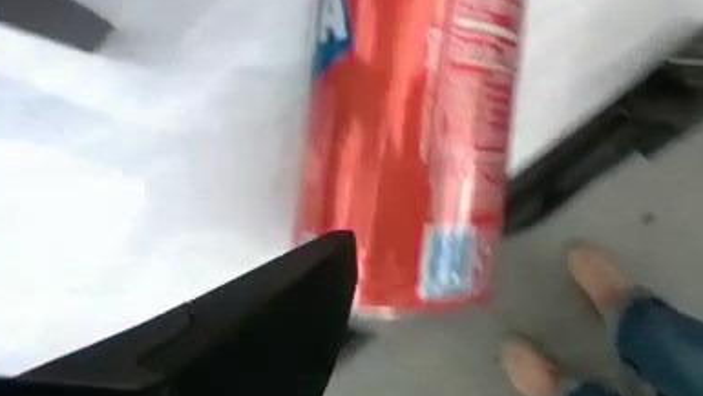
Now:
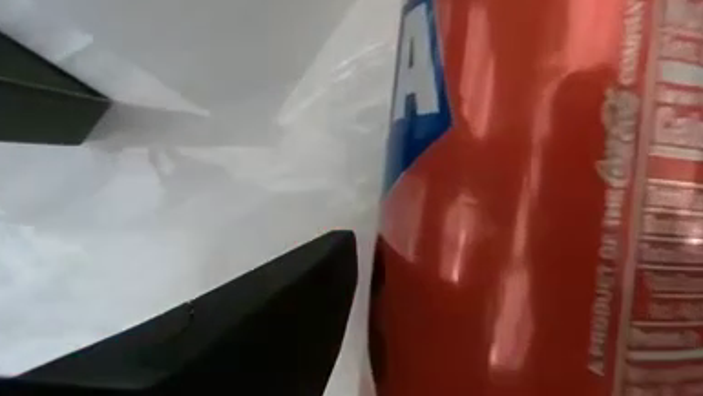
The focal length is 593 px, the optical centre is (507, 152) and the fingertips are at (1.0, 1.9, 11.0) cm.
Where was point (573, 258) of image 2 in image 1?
[411, 109]
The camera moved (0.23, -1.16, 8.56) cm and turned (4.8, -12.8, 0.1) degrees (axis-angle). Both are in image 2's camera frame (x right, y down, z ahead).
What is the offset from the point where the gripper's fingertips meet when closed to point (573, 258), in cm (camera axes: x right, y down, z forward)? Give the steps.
Match in image 1: (411, 109)
Lens distortion: small
Corrected for the turn = (411, 109) rotated by (-4.8, 12.8, -0.1) degrees = (544, 159)
Disparity in y = 159 - 258 = -99 px
Pixels from centre = 159 - 152 = 7 px
Depth = (focal length × move down - pixels from centre × move ahead) / disparity = (593 × (-1.16) - 7 × 8.56) / (-99) = (-687.88 - 59.92) / (-99) = -747.8 / (-99) = 7.6 cm
Right of the camera = (x - centre x) × depth / focal length = (573 - 507) × 7.6 / 593 = 0.8 cm
Down from the camera = (y - centre y) × depth / focal length = (258 - 152) × 7.6 / 593 = 1.4 cm
From the fingertips = (right, down, depth) - fingertips = (0.8, 1.4, 7.6) - (1.0, 1.9, 11.0) = (-0.2, -0.5, -3.4) cm
Is that point where the fingertips would close? maybe
